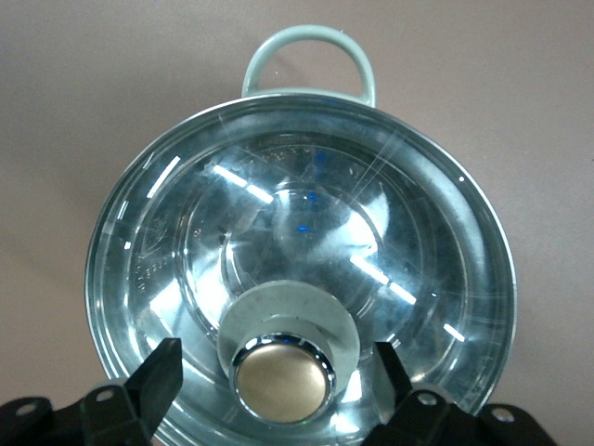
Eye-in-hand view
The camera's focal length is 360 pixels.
1. How far is the tan knob from me, looking through this camera?
14.9 centimetres
2. Any idea how wide the tan knob is?
3.9 centimetres
